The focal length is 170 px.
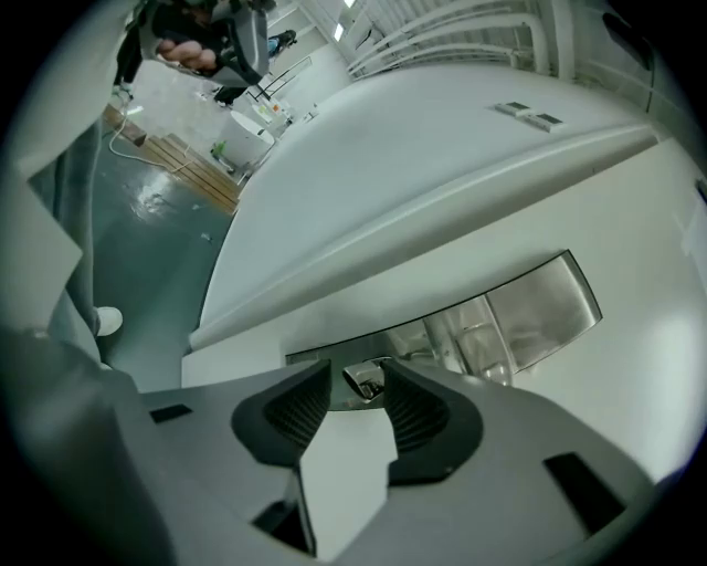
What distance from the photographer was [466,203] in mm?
185

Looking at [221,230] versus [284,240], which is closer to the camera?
[284,240]

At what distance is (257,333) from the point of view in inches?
9.84

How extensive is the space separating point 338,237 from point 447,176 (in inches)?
8.89

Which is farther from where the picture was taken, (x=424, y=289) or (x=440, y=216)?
(x=440, y=216)

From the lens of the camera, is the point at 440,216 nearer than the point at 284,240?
Yes

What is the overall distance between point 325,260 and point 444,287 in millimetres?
192

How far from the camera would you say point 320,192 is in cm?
43.4

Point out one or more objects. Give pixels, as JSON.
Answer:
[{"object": "brushed-metal lock plate", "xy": [530, 315]}, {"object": "small metal key", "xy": [365, 381]}]

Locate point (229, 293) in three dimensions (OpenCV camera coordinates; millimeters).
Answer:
(-436, 47, 498)

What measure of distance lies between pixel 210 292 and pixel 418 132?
1.00m

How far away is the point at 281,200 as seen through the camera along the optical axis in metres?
0.58

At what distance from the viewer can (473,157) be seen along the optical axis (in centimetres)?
22.6

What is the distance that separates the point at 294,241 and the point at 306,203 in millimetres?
139

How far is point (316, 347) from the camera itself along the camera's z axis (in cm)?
18.1

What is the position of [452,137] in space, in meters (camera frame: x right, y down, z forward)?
(0.215, -0.316, 0.271)

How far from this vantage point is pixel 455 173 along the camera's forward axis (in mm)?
233

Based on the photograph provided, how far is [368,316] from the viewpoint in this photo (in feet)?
0.54
